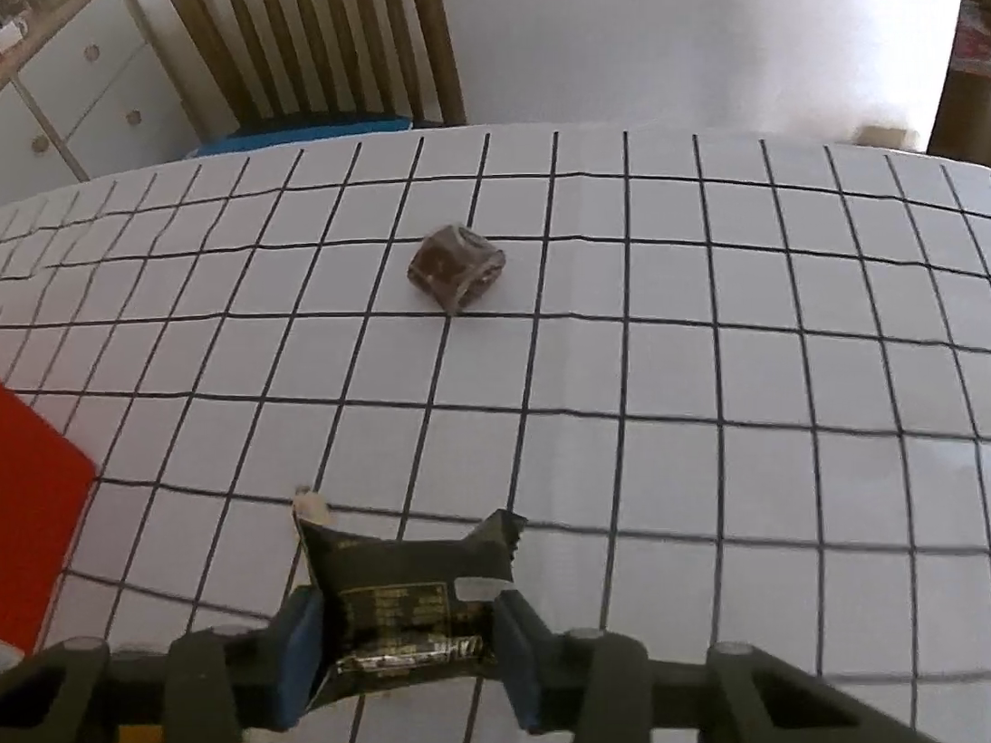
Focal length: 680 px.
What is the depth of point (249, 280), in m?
0.320
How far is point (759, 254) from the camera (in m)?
0.256
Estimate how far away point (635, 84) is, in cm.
85.7
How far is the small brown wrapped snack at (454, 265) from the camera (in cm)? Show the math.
True size ≈ 3.3 cm
Edge pixels: (429, 296), (480, 235)
Size in pixels = √((480 − 429)² + (296 − 235)²) = 80 px
Depth = focal length × true size / size in pixels = 680 × 3.3 / 80 = 28.1 cm
